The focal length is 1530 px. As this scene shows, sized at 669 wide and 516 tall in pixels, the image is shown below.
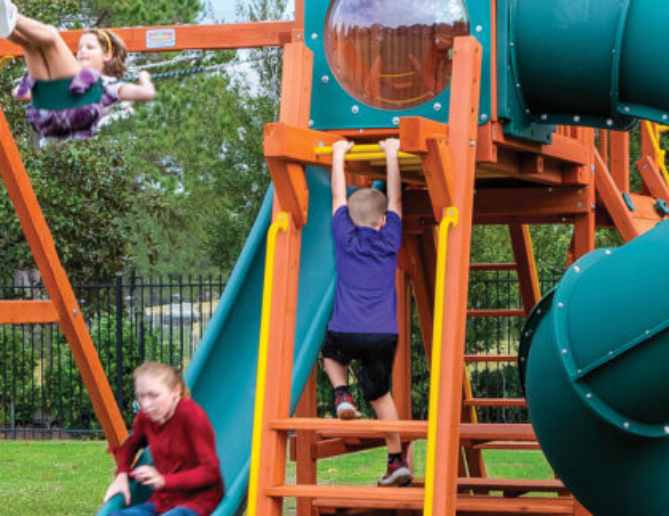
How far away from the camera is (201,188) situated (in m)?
33.3

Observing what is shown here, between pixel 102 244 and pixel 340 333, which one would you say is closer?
pixel 340 333

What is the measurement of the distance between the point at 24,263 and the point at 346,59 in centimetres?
1549

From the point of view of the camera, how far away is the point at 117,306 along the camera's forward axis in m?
20.6

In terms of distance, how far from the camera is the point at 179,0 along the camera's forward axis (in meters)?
34.8

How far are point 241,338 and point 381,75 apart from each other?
177 centimetres

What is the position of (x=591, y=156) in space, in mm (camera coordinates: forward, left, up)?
(9574, -1607, 634)

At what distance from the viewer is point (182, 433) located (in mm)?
7330

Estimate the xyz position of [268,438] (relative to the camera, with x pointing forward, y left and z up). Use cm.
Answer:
(722, 31, -85)

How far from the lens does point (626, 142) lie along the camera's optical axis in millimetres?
11033

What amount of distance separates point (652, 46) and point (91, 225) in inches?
607

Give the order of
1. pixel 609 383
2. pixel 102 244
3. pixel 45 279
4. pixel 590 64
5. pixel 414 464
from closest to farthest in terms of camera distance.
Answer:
pixel 609 383 < pixel 590 64 < pixel 45 279 < pixel 414 464 < pixel 102 244

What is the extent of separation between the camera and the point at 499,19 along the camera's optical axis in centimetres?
794

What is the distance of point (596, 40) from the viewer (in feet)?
25.4

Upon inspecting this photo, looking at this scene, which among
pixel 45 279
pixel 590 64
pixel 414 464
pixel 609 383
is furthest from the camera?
pixel 414 464

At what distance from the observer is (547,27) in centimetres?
788

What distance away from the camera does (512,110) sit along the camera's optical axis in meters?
8.02

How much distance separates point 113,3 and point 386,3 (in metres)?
24.3

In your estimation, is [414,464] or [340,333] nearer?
[340,333]

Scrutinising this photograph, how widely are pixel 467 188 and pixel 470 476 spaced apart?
4663 mm

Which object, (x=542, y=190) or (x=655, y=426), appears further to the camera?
(x=542, y=190)

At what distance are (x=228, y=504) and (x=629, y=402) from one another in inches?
78.8

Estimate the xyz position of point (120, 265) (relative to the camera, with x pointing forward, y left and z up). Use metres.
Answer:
(22.76, 3.20, -0.11)
